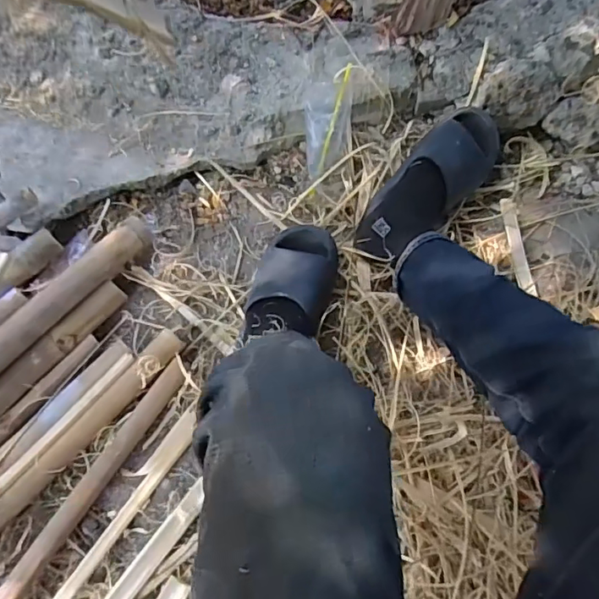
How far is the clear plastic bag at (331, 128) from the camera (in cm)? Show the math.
Edge pixels: (350, 64), (311, 179)
Actual size ≈ 21.4 cm
Apparent size = √((350 − 311)² + (179 − 64)²) = 121 px
Focal length ≈ 540 px
Distance = focal length × actual size / apparent size = 540 × 21.4 / 121 = 95.5 cm
